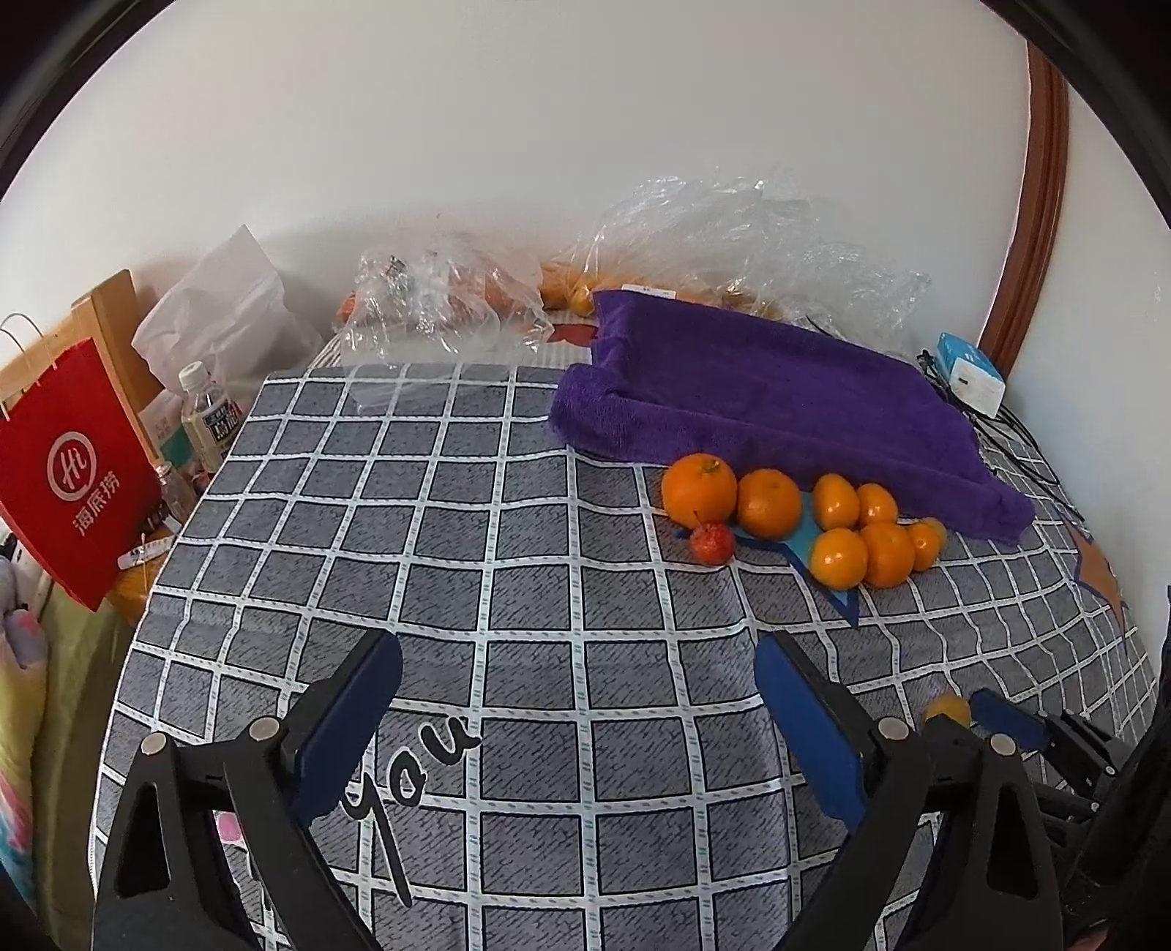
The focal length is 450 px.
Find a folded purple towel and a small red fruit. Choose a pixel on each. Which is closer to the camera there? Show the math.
Folded purple towel: pixel (769, 396), depth ≈ 34.5 cm
Small red fruit: pixel (712, 543), depth ≈ 21.7 cm
Depths: 21.7 < 34.5
Closer to the camera: small red fruit
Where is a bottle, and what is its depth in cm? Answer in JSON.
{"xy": [209, 418], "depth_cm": 31.8}
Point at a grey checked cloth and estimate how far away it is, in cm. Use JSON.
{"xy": [513, 586], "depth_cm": 20.9}
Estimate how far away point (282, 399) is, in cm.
28.9
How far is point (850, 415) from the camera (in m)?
0.342
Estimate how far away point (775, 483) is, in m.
0.233
